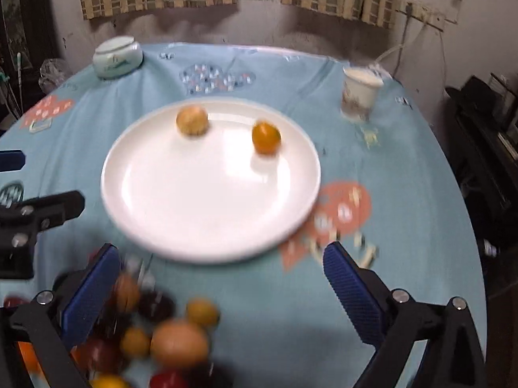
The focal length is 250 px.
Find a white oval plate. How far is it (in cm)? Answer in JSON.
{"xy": [203, 200], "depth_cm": 27.2}
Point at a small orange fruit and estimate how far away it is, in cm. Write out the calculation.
Location: (267, 139)
Opposite edges: (266, 122), (266, 155)
Size in pixels = 155 − 122 = 33 px
True size ≈ 4.2 cm
Distance from the camera = focal length × true size ÷ size in pixels = 250 × 4.2 ÷ 33 = 31.8 cm
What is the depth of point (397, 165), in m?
0.289
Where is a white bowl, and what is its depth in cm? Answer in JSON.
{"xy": [117, 56], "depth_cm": 50.6}
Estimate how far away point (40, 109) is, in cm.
46.0
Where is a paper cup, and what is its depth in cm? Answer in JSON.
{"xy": [362, 85], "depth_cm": 32.3}
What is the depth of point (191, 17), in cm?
100.2
